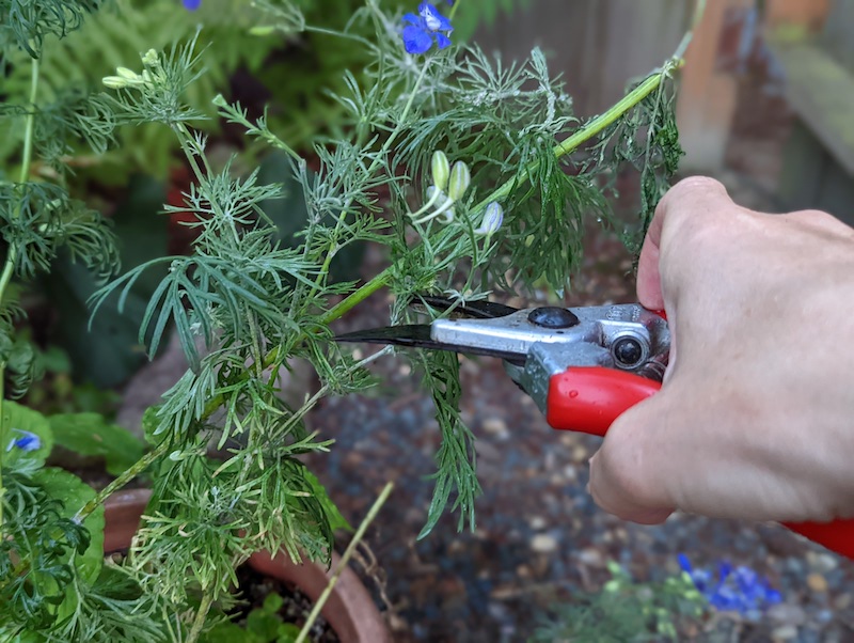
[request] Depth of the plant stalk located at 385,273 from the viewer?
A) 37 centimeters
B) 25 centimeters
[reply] A
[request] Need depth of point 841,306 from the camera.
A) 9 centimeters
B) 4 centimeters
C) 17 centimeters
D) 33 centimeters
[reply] D
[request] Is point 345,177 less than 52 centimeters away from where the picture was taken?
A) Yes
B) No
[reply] A
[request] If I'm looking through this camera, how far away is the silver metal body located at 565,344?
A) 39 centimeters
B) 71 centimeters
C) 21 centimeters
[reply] A
